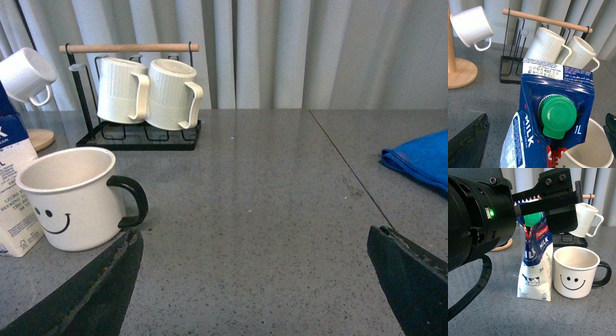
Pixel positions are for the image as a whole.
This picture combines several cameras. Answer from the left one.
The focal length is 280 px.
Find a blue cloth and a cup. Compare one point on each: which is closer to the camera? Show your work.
Blue cloth: pixel (420, 160), depth ≈ 42.6 cm
Cup: pixel (70, 200), depth ≈ 26.4 cm
Compare the depths: 26.4 < 42.6
Closer to the camera: cup
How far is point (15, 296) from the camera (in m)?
0.257
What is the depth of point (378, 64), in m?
0.691
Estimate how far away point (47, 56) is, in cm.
67.9
